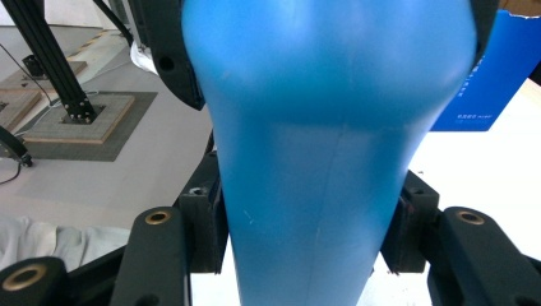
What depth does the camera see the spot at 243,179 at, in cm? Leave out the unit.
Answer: 6.0
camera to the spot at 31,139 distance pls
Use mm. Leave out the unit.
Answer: 1414
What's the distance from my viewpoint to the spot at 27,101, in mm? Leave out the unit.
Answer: 1671
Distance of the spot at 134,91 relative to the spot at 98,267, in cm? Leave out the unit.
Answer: 193.8
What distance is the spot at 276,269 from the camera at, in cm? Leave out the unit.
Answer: 7.6
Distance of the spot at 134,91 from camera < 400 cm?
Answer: Yes.
